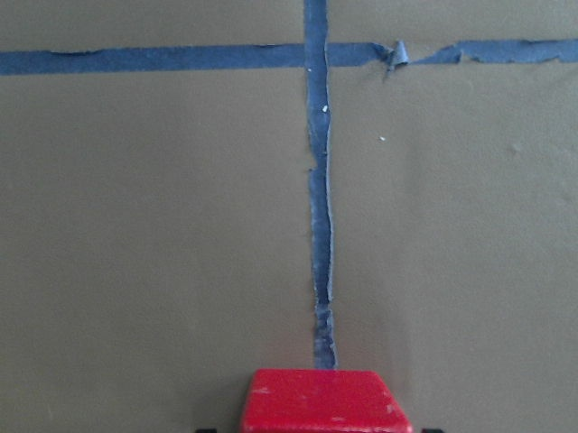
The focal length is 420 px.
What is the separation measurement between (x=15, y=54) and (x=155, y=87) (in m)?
0.061

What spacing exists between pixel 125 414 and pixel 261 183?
4.30 inches

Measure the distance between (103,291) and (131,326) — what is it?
0.018 m

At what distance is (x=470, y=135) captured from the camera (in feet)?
0.581

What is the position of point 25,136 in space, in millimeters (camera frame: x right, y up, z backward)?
(-110, 34, -174)

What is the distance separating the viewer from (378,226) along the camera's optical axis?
6.89 inches

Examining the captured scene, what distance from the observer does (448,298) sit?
17.4 centimetres

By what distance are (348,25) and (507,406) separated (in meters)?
0.172

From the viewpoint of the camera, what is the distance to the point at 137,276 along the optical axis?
17.3 cm

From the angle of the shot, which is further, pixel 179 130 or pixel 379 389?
pixel 179 130

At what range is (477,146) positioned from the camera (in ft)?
0.581

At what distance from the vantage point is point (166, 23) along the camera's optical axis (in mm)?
177

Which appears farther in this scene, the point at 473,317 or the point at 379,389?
the point at 473,317

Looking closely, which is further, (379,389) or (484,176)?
(484,176)

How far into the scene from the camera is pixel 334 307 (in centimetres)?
17.3

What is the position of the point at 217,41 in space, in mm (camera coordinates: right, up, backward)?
(-30, 75, -177)

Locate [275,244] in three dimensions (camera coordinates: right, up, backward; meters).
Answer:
(-0.006, -0.011, -0.174)

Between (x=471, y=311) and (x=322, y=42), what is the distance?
0.423 ft

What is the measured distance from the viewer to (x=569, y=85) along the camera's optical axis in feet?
0.586

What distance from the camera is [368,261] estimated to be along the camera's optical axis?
174mm

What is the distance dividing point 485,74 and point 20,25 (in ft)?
0.650
